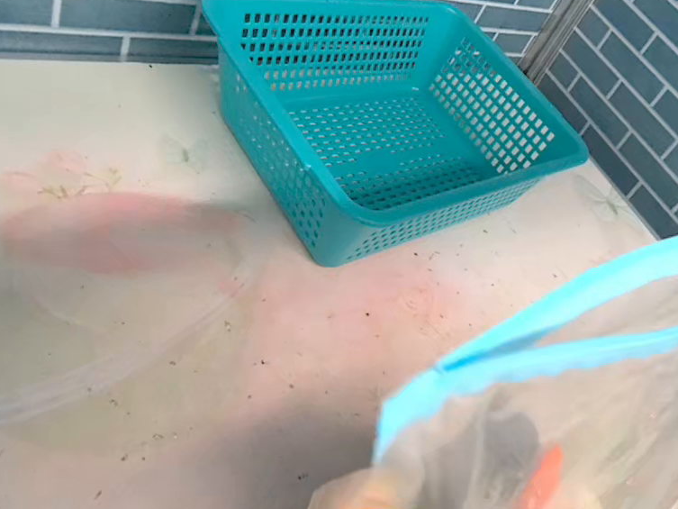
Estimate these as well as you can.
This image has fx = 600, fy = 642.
farther from viewpoint pixel (x=94, y=358) vs pixel (x=440, y=168) = pixel (x=440, y=168)
pixel (x=157, y=146) depth value = 55.0 centimetres
pixel (x=660, y=68) depth from viewpoint = 80.1 centimetres
pixel (x=196, y=70) distance from lens = 62.7 centimetres
